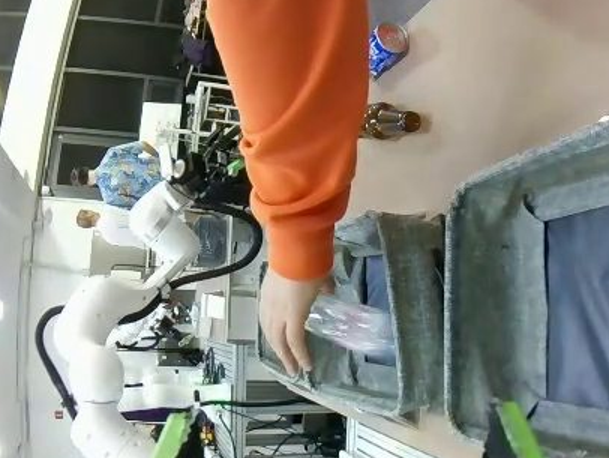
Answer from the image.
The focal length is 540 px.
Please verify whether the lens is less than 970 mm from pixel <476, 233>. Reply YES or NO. YES.
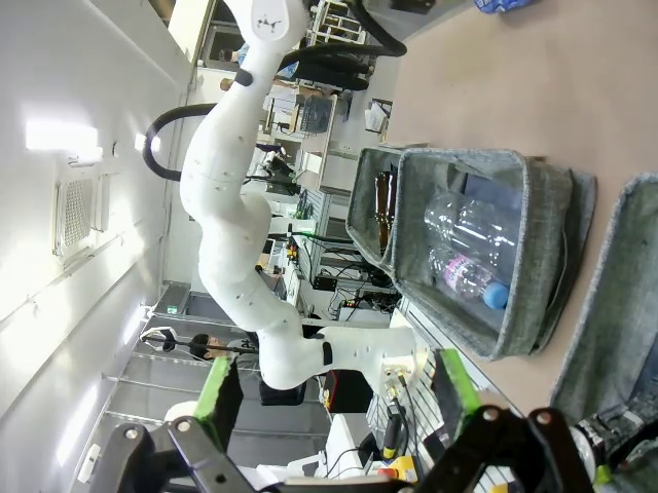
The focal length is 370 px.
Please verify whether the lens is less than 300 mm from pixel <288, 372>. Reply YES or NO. NO.
